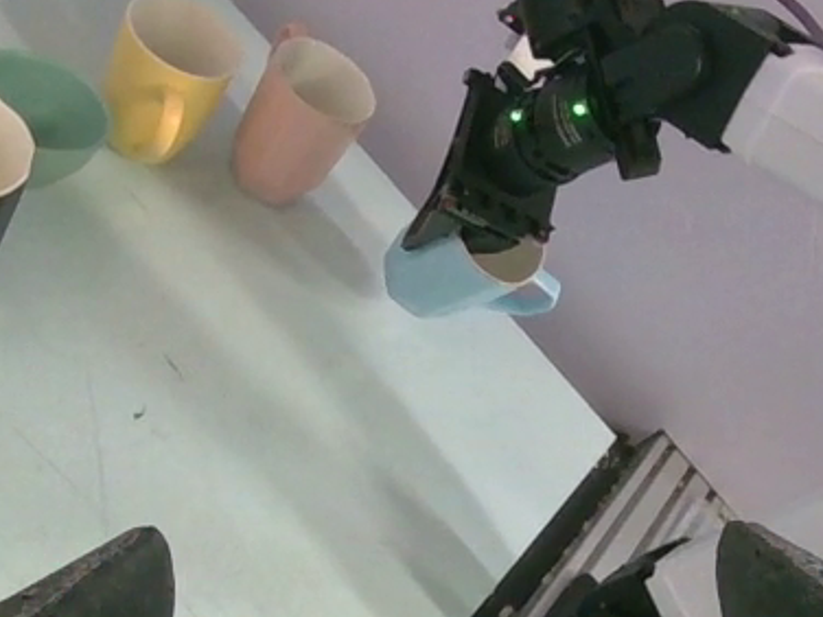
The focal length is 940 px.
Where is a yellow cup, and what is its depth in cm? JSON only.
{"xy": [178, 44], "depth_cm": 67.0}
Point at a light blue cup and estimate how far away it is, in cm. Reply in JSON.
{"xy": [443, 281], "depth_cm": 67.9}
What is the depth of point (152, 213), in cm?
68.7
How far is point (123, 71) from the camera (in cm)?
64.0
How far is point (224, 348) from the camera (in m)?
0.666
